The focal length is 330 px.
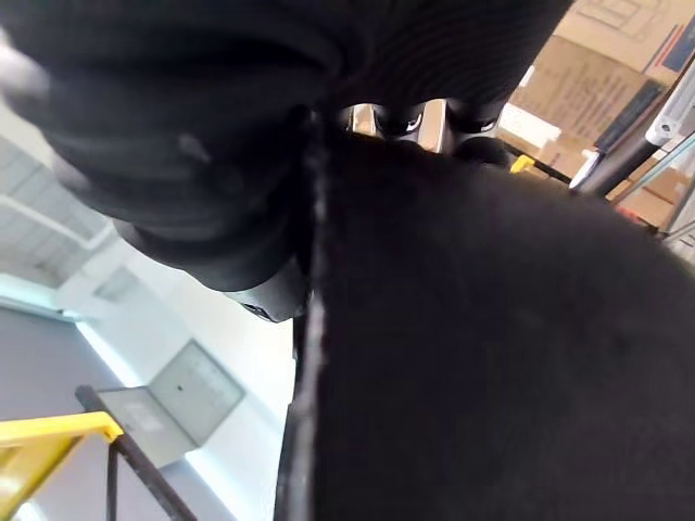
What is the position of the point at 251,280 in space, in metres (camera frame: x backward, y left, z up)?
(-0.078, 0.021, -0.002)

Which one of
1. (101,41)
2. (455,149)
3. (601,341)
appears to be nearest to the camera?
(101,41)

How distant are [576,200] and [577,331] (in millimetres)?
32

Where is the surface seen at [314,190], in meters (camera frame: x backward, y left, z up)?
(-0.067, 0.005, 0.017)

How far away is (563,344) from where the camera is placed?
63 millimetres

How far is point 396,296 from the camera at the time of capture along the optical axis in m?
0.061

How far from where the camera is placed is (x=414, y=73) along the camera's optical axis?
0.069 metres

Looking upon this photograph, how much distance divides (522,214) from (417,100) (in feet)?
0.116

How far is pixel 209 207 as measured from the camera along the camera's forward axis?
0.188 feet

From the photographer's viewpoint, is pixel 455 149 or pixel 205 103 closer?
pixel 205 103

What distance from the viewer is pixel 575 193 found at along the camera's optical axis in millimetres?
77

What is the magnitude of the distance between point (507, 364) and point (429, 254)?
0.081 feet

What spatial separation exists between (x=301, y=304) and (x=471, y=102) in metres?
0.069

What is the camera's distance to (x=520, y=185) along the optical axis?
75mm

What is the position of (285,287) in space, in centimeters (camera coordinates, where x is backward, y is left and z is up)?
(-8.5, 1.4, -0.4)

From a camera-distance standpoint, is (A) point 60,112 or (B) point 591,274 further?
(B) point 591,274

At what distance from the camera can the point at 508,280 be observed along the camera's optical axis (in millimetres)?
66

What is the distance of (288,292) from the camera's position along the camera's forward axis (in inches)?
3.39

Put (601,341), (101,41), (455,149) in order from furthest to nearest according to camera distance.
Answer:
1. (455,149)
2. (601,341)
3. (101,41)

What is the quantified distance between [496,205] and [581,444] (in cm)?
4.7

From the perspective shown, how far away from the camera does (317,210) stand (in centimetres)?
6.5

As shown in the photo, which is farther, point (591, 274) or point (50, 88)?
point (591, 274)
